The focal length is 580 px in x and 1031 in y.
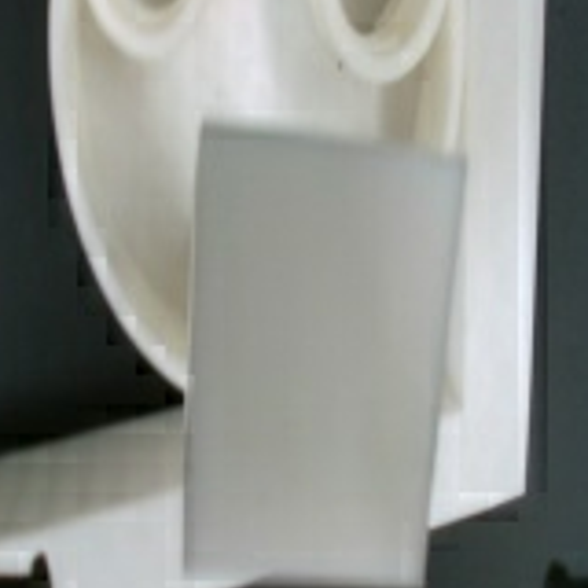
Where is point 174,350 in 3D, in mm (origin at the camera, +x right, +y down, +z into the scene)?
(-32, 9, 153)

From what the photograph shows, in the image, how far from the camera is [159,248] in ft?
0.540

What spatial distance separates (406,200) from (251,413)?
2.7cm

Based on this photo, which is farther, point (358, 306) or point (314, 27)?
point (314, 27)

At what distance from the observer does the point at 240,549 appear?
8.2 cm

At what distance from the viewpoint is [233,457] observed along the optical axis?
81 millimetres

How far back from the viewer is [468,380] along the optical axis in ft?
0.549

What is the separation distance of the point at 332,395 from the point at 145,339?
7.9 cm

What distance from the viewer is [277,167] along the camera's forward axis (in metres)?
0.077

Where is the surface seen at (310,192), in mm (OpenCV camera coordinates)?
(2, -8, 78)

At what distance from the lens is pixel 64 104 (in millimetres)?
137

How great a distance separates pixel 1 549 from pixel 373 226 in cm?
12.3

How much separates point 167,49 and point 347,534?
87mm

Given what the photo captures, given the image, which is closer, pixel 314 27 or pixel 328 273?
pixel 328 273

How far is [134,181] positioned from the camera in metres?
0.161

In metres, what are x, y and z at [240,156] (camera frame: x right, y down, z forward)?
(-0.007, -0.010, 0.075)

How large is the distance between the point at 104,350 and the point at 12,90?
0.050m

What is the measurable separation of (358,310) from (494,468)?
4.27 inches

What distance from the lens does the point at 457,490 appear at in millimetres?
173

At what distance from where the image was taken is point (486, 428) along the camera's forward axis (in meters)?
0.171

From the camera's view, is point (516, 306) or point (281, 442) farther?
point (516, 306)
